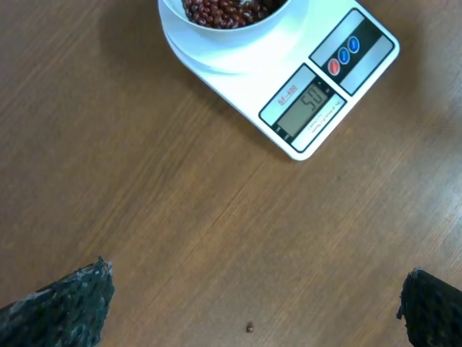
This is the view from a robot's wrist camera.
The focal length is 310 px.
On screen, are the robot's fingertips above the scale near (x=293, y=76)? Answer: no
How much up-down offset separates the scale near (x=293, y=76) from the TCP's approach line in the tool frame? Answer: up by 1.0in
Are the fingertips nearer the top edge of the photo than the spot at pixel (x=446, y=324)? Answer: yes
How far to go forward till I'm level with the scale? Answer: 9.1in
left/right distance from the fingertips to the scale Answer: right by 1.1in
